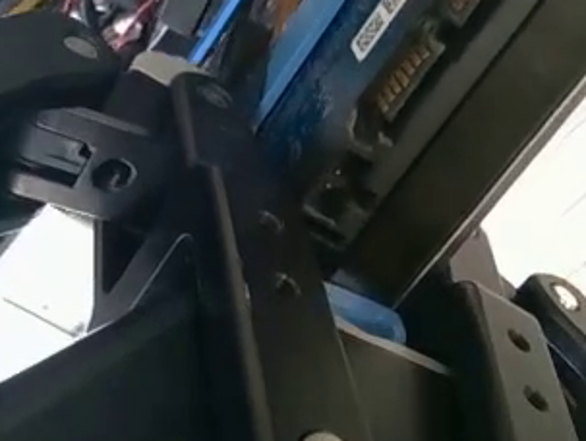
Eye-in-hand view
> does the point at (105, 422) exceed 5 centimeters in distance from the camera
(Y/N)
Y
> Depth estimate for the point at (10, 364), please. (in centimeters) Just the number.
29.4
> Of the point at (260, 260) and the point at (559, 360), which lies nearer to the camera?
point at (260, 260)
